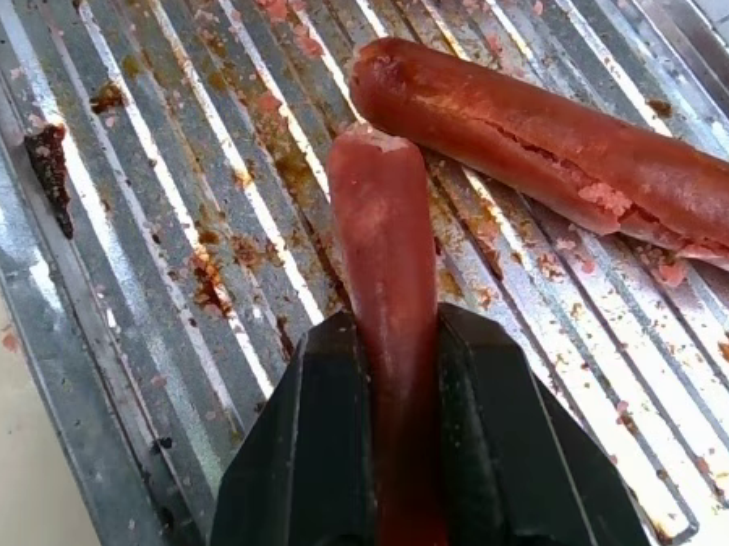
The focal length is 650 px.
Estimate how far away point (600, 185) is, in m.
0.104
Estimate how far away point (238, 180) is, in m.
0.114
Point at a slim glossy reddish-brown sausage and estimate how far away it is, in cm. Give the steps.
Position in the image: (613, 177)
Opposite edges: (592, 230), (632, 127)
Span in the image = sqrt((632 - 592)^2 + (230 - 127)^2) = 110 px
Actual span: about 1.8 cm
Depth = focal length * actual span / span in the image = 650 * 1.8 / 110 = 10.6 cm
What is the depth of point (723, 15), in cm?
12.4
